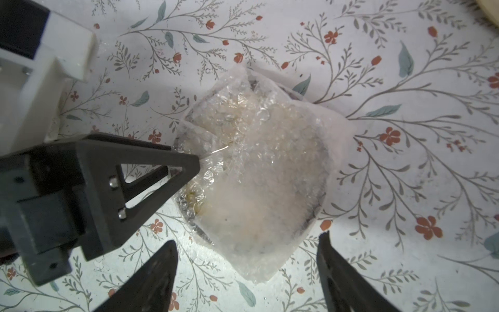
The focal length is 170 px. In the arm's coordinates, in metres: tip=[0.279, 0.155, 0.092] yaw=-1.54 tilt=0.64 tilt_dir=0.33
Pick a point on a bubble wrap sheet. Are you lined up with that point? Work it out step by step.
Bubble wrap sheet: pixel (267, 142)
Going straight down, the gripper lands at: (266, 219)
Offset right in the picture ≈ 0.005 m
Offset up in the picture ≈ 0.068 m
Picture right, in the arm's axes = (cos(yaw), sin(yaw)) = (cos(-1.54), sin(-1.54)) = (0.031, -1.000)
Picture up, in the arm's axes = (-sin(yaw), cos(yaw)) = (1.000, 0.031)
Move = offset right * picture right + offset up * picture up = 0.005 * (0.031, -1.000) + 0.068 * (1.000, 0.031) = (0.068, -0.003) m
Goal = tip + move = (0.279, 0.155) + (0.068, -0.003) = (0.347, 0.152) m
Length of the move = sqrt(0.068^2 + (-0.003)^2) = 0.068 m
Lined up (within 0.02 m)? 0.068 >= 0.02, so no
